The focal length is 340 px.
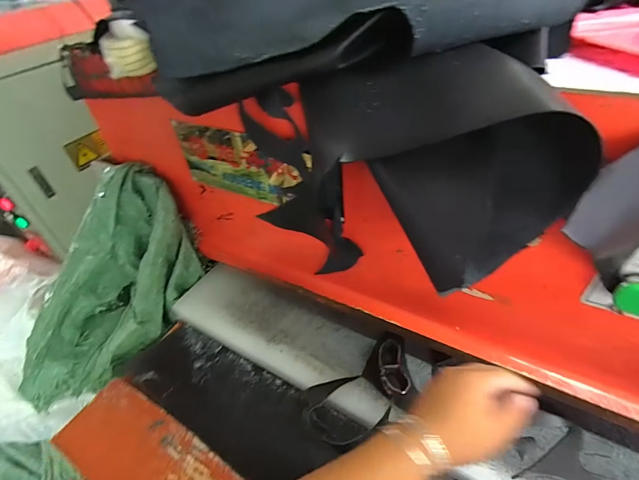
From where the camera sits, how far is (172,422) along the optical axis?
0.504 meters

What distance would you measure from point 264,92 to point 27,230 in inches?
37.93

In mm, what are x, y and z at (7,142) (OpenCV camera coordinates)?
(-782, -245, 863)

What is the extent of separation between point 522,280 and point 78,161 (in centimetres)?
107.6

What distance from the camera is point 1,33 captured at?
37.17 inches

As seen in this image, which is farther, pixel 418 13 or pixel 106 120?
pixel 106 120

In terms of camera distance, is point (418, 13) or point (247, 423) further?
point (247, 423)

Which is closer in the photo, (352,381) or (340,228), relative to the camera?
(340,228)

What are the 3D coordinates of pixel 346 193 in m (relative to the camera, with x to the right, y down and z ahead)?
(0.033, -0.058, 0.425)

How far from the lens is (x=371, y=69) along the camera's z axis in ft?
0.976

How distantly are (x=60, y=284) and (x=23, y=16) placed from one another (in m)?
0.907

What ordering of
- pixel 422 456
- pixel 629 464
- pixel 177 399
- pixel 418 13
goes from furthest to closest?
pixel 177 399 > pixel 629 464 > pixel 422 456 > pixel 418 13

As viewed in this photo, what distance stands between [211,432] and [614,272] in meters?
0.535

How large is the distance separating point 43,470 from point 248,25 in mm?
1247

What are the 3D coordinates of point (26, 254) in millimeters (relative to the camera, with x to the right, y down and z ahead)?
(-921, 47, 1081)

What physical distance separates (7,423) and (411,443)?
1059 mm

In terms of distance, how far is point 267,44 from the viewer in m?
0.373

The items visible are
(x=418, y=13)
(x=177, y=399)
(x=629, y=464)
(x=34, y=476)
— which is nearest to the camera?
(x=418, y=13)

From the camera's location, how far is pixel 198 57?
0.354 meters

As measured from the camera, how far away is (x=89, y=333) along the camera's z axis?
25.41 inches

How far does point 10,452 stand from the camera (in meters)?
0.920

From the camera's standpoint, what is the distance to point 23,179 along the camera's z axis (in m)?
0.911

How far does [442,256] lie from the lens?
0.279 meters
